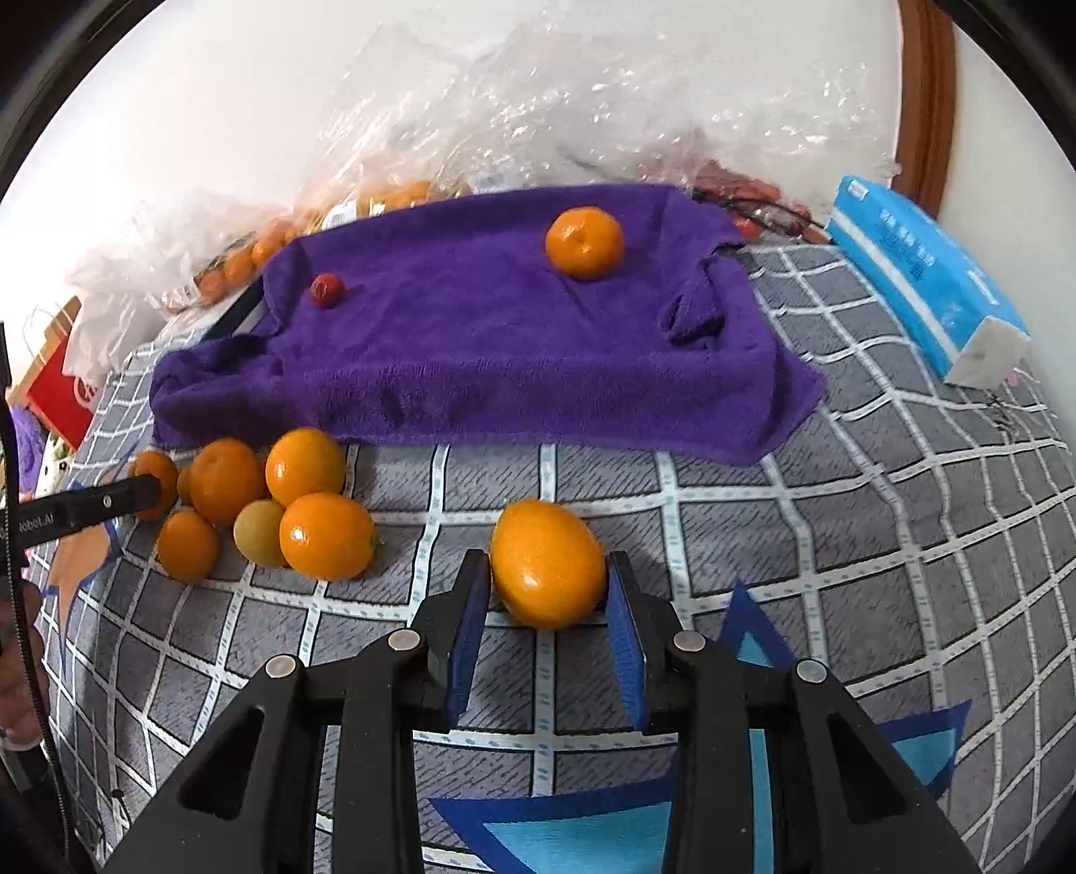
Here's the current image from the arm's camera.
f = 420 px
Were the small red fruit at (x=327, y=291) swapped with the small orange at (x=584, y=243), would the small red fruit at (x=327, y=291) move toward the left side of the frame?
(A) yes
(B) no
B
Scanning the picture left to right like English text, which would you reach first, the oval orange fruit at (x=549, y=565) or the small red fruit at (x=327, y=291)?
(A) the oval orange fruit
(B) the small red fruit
B
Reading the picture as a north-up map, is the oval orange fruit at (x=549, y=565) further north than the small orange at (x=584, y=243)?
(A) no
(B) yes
A
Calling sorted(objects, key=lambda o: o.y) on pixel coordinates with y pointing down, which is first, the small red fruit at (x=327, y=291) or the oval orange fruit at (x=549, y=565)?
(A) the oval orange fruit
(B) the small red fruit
B
